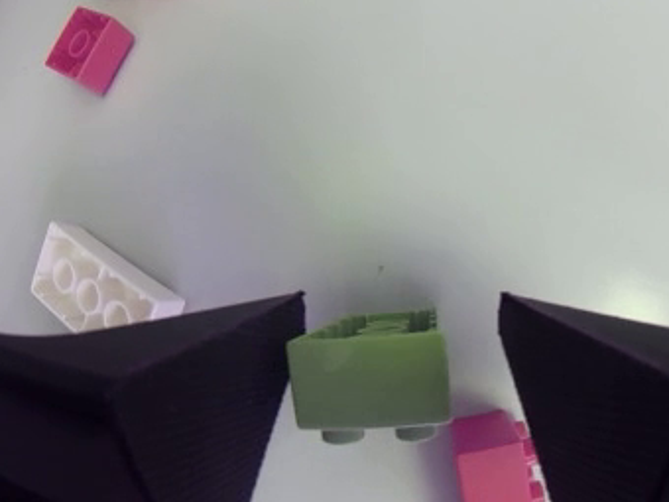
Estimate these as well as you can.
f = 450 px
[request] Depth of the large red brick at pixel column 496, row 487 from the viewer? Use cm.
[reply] 10.7
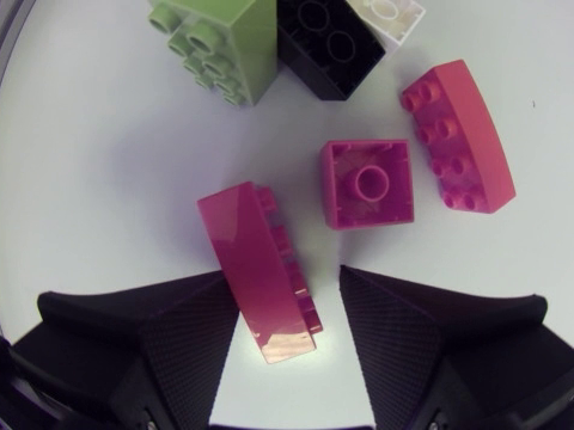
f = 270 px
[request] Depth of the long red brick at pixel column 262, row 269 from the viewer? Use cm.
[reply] 9.0
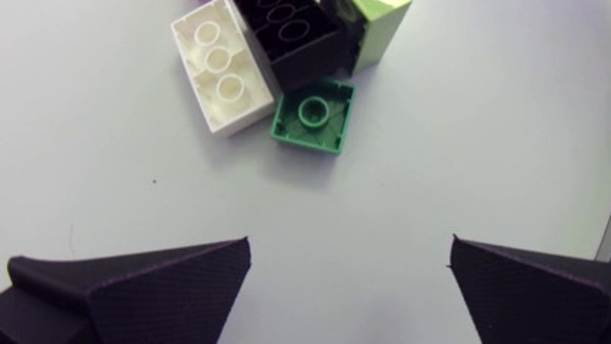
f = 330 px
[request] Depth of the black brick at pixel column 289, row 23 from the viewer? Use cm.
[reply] 12.4
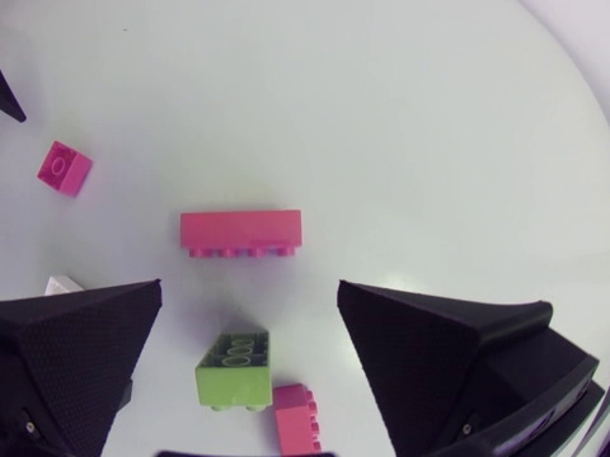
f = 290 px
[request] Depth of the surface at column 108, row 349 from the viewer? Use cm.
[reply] 6.3
